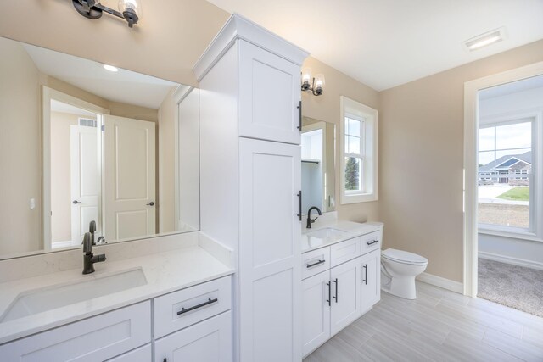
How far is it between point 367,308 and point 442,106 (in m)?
2.57

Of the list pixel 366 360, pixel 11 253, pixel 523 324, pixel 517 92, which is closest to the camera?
pixel 11 253

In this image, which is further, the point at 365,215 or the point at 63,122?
the point at 365,215

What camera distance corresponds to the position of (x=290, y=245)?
136 cm

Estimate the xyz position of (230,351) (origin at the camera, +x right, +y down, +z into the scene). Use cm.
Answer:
(-22, 92, 114)

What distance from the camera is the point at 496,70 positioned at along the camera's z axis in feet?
7.47

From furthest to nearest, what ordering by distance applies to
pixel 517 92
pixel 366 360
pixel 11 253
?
pixel 517 92, pixel 366 360, pixel 11 253

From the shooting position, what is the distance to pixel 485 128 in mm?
3654

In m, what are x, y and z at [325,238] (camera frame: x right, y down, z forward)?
(0.48, 0.51, 1.87)

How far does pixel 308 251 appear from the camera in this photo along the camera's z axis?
1.53 metres

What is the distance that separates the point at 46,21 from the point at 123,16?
1.20ft

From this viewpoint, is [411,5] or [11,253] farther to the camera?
[411,5]

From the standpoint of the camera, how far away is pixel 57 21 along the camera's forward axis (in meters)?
1.13

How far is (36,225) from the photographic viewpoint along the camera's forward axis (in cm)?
112

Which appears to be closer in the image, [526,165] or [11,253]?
[11,253]

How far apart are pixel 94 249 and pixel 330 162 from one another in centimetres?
226

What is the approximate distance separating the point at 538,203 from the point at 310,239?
382cm

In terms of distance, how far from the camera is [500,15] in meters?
1.77

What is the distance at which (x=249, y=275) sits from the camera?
1158mm

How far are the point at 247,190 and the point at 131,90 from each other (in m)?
1.07

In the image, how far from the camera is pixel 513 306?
7.22 ft

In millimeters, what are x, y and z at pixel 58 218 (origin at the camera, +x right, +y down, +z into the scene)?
(-1193, 209, 1177)

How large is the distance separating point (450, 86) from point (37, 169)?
3.90 metres
